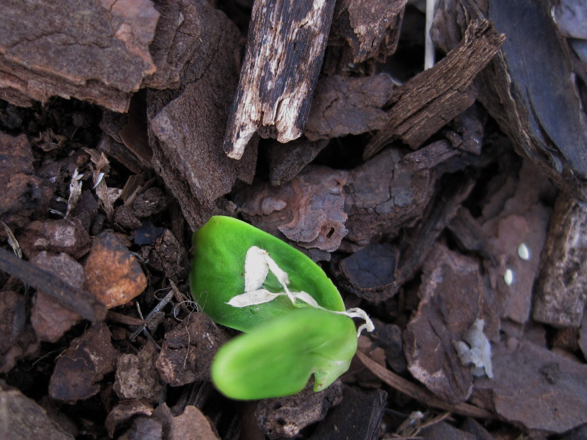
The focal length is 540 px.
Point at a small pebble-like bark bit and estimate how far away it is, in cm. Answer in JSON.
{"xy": [49, 306], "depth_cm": 7.4}
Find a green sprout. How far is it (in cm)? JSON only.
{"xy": [269, 313], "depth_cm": 8.5}
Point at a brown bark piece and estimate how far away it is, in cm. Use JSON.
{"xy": [200, 117], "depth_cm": 8.3}
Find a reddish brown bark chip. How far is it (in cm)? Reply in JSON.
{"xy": [445, 323], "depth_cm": 10.1}
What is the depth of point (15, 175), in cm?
8.1
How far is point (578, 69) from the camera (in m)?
0.095
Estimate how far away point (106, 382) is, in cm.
8.1
